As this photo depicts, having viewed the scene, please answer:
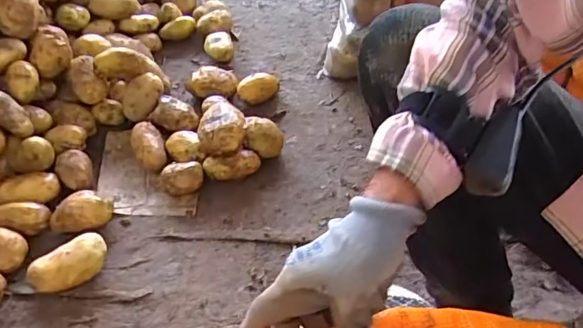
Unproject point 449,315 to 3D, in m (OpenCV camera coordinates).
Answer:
(0.135, 0.130, 0.429)

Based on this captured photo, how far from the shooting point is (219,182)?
33.53 inches

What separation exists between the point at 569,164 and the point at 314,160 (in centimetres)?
49.4

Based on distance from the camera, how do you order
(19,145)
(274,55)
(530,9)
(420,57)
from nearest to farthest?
1. (530,9)
2. (420,57)
3. (19,145)
4. (274,55)

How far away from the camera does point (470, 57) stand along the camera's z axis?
37.9 cm

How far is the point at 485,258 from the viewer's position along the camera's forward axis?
509 millimetres

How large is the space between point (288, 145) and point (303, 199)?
12.0cm

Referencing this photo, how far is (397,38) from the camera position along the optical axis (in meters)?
0.471

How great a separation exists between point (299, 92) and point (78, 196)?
0.472 m

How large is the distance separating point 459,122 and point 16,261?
65.3cm

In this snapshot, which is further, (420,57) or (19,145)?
(19,145)

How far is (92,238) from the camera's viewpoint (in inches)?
28.96

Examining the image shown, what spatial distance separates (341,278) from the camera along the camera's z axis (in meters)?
0.353

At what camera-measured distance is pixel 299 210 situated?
833mm

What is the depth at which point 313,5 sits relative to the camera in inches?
50.93

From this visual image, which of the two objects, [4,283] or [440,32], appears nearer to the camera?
[440,32]

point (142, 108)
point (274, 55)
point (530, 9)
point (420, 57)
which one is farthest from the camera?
point (274, 55)

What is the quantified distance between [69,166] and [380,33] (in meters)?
0.575

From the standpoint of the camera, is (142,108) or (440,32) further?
(142,108)

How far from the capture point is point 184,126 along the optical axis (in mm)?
903

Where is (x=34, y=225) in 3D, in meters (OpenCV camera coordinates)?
(-0.386, 0.092, 0.761)

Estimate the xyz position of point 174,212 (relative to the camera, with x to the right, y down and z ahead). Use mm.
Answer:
(-193, 79, 832)

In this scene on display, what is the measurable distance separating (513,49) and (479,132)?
2.73 inches
